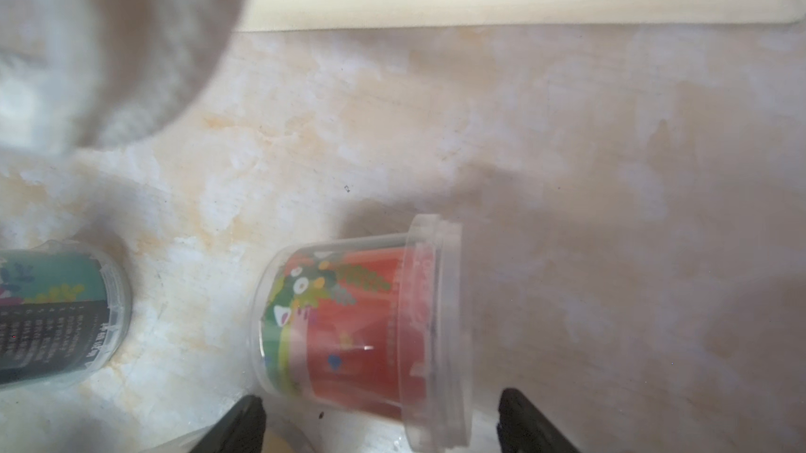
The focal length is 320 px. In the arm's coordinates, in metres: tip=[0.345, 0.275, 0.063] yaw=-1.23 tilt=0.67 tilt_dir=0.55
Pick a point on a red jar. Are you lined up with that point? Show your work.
Red jar: at (366, 336)
Going straight down, the gripper lands at: (403, 377)
Offset right in the image ≈ -0.005 m
Offset up in the image ≈ 0.021 m
Image right, in the arm's axes = (cos(yaw), sin(yaw)) = (cos(-1.23), sin(-1.23)) = (0.334, -0.942)
Image up, in the arm's axes = (-sin(yaw), cos(yaw)) = (0.942, 0.334)
Move = offset right × image right + offset up × image up = -0.005 × (0.334, -0.942) + 0.021 × (0.942, 0.334) = (0.018, 0.012) m
Goal = tip + move = (0.345, 0.275) + (0.018, 0.012) = (0.363, 0.287) m
Length of the move = √(0.018² + 0.012²) = 0.022 m
Lined up (within 0.02 m)? 0.022 ≥ 0.02, so no
